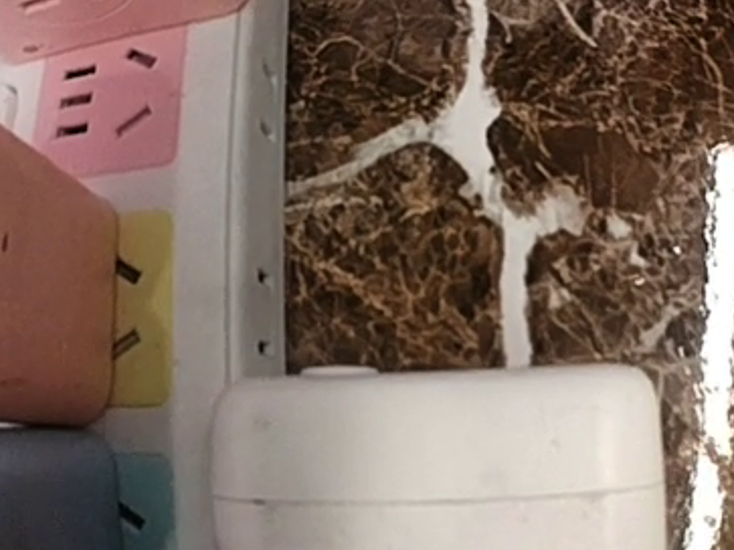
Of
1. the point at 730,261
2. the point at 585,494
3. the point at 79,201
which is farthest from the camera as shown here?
the point at 730,261

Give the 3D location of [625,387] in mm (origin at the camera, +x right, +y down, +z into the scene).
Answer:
(30, 13, 76)

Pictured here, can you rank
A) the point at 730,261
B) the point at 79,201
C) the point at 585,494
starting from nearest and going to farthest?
the point at 585,494, the point at 79,201, the point at 730,261

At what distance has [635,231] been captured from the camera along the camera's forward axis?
5.20 inches

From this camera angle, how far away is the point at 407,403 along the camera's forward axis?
77 mm

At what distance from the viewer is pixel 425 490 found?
0.244 feet

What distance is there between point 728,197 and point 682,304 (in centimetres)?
2.6

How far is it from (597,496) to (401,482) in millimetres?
22

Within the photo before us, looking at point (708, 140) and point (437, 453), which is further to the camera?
point (708, 140)

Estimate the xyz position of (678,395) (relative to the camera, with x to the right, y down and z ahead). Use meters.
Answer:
(0.060, 0.024, 0.124)

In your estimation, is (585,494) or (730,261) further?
(730,261)

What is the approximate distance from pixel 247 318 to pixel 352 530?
50 millimetres

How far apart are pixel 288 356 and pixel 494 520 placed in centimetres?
7.4

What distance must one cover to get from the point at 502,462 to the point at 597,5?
113 millimetres

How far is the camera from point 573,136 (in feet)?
0.453

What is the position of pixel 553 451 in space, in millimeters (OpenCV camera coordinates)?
(20, 20, 73)

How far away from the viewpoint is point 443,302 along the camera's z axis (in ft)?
0.447

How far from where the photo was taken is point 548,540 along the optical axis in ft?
0.234

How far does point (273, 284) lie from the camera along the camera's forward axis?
13.2cm

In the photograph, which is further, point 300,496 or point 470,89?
point 470,89

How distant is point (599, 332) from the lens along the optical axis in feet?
0.425

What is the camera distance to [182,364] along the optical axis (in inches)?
4.40
